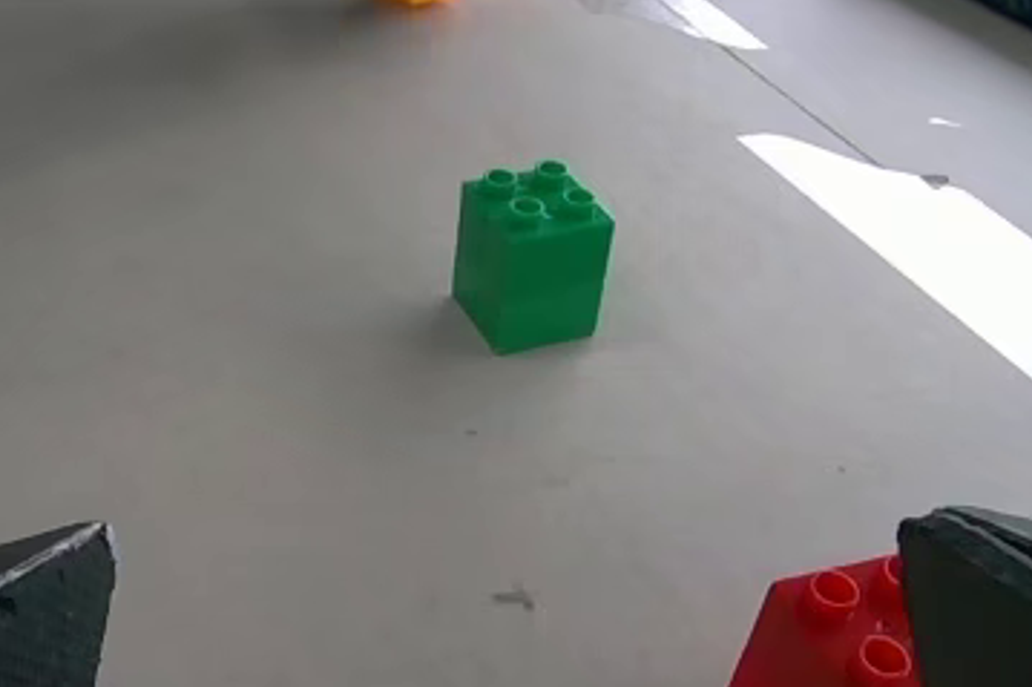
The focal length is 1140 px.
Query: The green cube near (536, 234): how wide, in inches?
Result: about 1.6 inches
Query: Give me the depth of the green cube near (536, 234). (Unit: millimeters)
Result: about 282 millimeters
